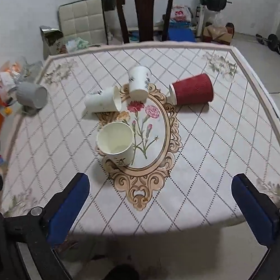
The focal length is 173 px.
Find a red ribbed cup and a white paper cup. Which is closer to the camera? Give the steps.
Red ribbed cup: pixel (192, 90), depth ≈ 45.2 cm
White paper cup: pixel (116, 142), depth ≈ 33.9 cm
Comparison: 33.9 < 45.2
Closer to the camera: white paper cup
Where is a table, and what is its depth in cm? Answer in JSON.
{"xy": [217, 158], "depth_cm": 41.0}
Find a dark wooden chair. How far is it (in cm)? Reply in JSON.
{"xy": [144, 13], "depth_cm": 111.7}
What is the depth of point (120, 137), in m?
0.341
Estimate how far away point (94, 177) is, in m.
0.366
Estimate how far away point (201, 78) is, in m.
0.455
